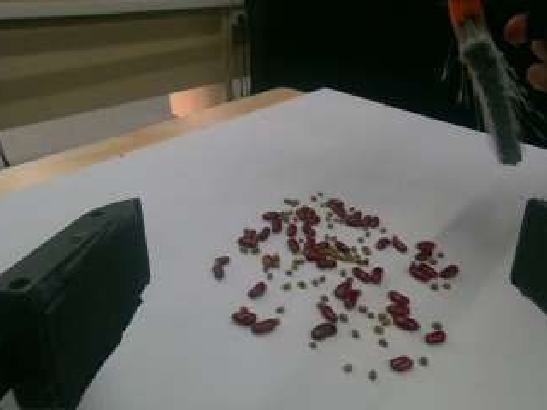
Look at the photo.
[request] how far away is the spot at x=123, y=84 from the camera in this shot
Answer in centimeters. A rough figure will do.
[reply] Around 152 centimeters.
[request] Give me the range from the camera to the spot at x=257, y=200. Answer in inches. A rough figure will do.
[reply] The camera is 14 inches from the spot at x=257, y=200.
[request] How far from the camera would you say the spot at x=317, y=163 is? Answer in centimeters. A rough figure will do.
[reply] Depth: 43 centimeters.
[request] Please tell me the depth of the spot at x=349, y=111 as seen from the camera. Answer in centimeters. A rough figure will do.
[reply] 58 centimeters, roughly.
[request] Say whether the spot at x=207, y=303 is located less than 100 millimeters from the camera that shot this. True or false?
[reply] false
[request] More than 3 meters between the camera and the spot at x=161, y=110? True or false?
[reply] false
